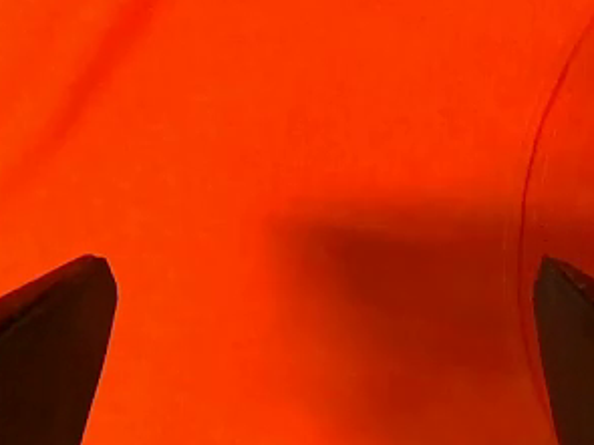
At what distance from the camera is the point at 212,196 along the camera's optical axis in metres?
0.22

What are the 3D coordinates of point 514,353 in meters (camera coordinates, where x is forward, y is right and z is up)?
(0.196, 0.055, -0.033)

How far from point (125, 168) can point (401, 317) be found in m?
0.09

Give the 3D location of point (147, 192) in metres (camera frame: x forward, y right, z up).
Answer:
(0.229, -0.042, 0.009)

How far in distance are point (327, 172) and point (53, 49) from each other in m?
0.09

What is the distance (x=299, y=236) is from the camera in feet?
0.70

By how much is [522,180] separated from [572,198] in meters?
0.01

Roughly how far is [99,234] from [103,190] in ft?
0.05

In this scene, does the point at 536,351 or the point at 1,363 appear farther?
the point at 536,351

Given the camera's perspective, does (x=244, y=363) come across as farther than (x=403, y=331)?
Yes

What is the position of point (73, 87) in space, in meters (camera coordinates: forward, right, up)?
(0.230, -0.064, 0.039)

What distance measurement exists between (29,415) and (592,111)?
0.13 meters

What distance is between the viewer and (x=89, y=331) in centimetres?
14.0

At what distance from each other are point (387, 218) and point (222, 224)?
0.05 metres

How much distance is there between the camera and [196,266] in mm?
229

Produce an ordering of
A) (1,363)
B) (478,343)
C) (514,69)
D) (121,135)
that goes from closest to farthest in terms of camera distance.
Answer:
(1,363)
(514,69)
(478,343)
(121,135)

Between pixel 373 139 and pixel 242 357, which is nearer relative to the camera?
pixel 373 139

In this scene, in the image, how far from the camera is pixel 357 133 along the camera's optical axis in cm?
19.7

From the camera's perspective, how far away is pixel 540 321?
149mm

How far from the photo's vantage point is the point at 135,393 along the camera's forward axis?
9.96 inches

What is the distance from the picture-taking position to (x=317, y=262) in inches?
8.37

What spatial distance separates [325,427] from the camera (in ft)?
0.74

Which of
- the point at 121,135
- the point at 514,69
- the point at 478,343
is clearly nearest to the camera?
the point at 514,69
